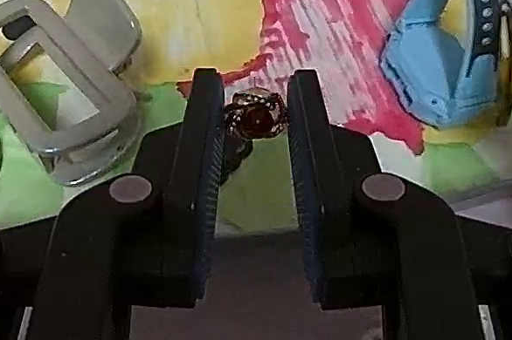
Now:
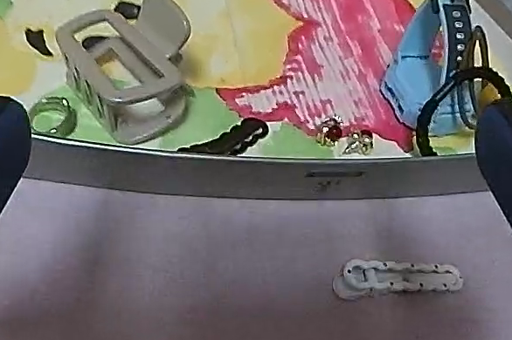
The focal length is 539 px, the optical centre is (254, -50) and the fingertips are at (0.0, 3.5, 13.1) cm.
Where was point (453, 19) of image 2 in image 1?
out of view
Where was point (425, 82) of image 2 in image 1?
[437, 60]
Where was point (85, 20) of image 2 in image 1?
[1, 14]
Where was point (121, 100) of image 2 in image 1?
[55, 149]
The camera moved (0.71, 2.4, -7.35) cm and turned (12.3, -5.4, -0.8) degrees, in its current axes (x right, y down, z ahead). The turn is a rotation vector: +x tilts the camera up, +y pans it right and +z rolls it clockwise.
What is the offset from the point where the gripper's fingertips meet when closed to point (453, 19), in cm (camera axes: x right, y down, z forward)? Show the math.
In image 1: out of view, so can't triangulate
Estimated depth: about 25.8 cm
Right of the camera: about 10.1 cm
Down from the camera: about 3.5 cm
From the fingertips = (right, down, depth) - fingertips = (10.1, 3.5, 25.8) - (0.0, 3.5, 13.1) = (10.1, 0.0, 12.7) cm
Would the fingertips close on that exact spot? no
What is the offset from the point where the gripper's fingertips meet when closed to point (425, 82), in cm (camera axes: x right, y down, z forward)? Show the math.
In image 1: (437, 60)
Lens distortion: noticeable, but triangulation still works here
Corrected for the turn = (437, 60) rotated by (-12.3, 5.4, 0.8) degrees = (509, 199)
Shift in y = 199 - 82 = 117 px
Pixels from centre = 199 - (-50) = 249 px
Depth = (focal length * move down - pixels from centre * move ahead) / shift = (539 * 2.4 - 249 * (-7.35)) / 117 = (1293.6 - (-1830.15)) / 117 = 3123.75 / 117 = 26.7 cm
Right of the camera: about 9.0 cm
Down from the camera: about 6.9 cm
From the fingertips = (right, down, depth) - fingertips = (9.0, 6.9, 26.7) - (0.0, 3.5, 13.1) = (9.0, 3.4, 13.6) cm
Would the fingertips close on that exact spot? no
